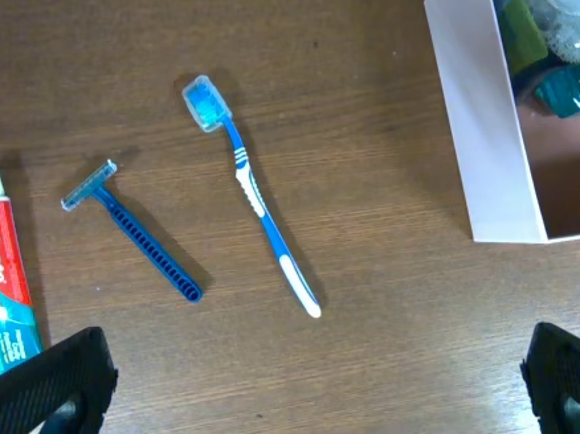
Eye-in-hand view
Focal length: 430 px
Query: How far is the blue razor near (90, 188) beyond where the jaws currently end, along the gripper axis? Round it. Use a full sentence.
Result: The approach-axis offset between the TCP and the blue razor near (90, 188) is 0.20 m.
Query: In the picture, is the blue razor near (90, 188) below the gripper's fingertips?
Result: No.
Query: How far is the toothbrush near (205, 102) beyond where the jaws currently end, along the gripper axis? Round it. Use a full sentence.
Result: The approach-axis offset between the TCP and the toothbrush near (205, 102) is 0.23 m.
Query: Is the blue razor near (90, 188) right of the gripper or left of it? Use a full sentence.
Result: Relative to the gripper, the blue razor near (90, 188) is on the left.
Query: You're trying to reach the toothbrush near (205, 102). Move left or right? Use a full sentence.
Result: For alignment with the toothbrush near (205, 102), the direction of travel is left.
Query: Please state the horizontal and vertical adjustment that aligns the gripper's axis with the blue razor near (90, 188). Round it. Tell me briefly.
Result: Go 0.16 m to the left and 0.05 m down.
